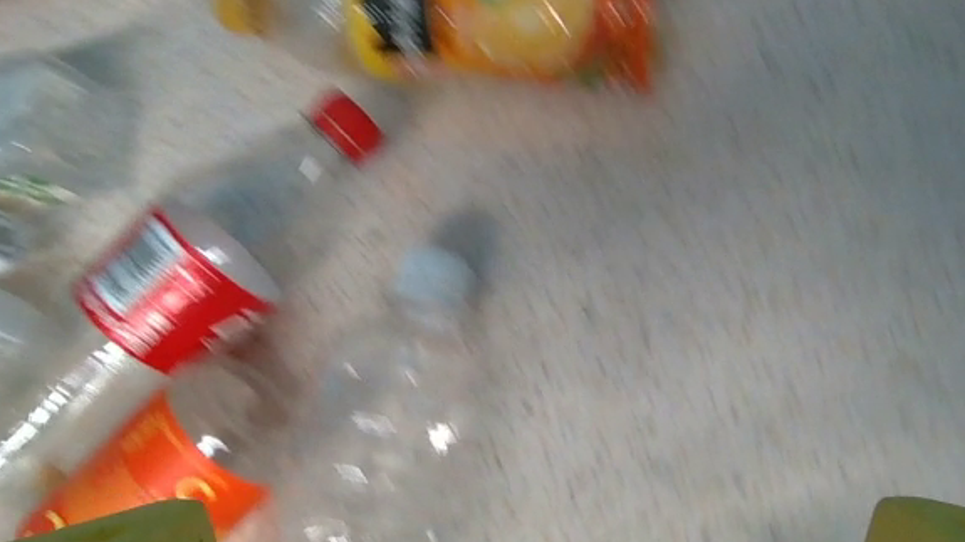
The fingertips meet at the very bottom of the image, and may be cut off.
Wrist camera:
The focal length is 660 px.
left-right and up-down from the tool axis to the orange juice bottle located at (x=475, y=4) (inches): left: 0.9 / up: 2.3
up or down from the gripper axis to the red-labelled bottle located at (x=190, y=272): down
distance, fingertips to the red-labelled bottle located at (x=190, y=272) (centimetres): 19.6
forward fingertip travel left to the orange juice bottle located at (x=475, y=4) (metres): 0.201
